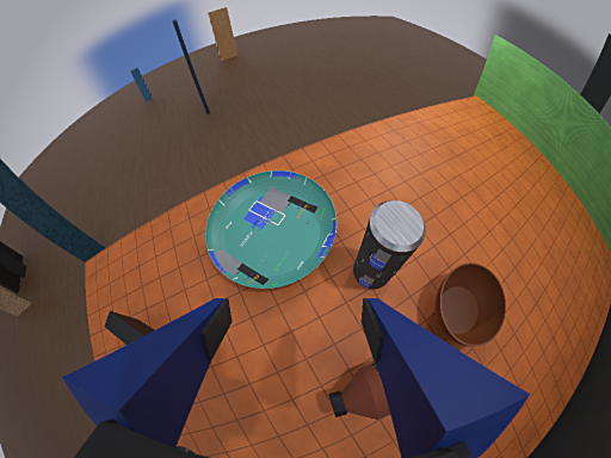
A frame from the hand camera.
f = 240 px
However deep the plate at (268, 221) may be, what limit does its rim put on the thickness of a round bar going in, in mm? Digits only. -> 190
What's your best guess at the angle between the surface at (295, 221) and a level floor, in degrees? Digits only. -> 0
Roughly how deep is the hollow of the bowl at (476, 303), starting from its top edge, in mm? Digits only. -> 44
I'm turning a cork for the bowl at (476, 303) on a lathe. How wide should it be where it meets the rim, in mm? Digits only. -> 103
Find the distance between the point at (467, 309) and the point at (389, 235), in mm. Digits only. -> 204
